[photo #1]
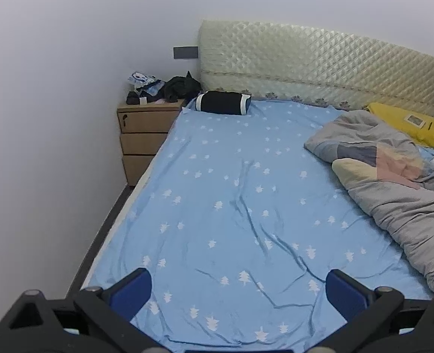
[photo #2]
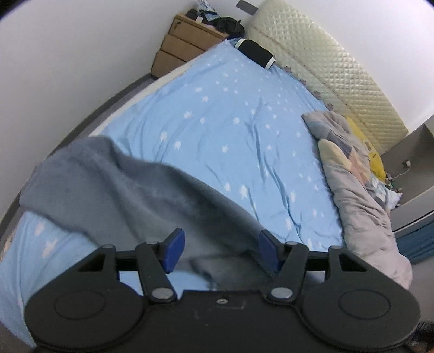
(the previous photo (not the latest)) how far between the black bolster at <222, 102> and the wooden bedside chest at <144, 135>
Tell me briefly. Around 51cm.
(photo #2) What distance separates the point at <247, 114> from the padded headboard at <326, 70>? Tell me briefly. My estimate is 108cm.
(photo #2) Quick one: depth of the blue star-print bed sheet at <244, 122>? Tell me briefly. I'd estimate 71cm.
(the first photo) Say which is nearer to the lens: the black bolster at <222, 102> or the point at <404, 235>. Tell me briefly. The point at <404, 235>, it seems.
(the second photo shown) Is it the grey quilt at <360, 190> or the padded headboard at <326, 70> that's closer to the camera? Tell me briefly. The nearer one is the grey quilt.
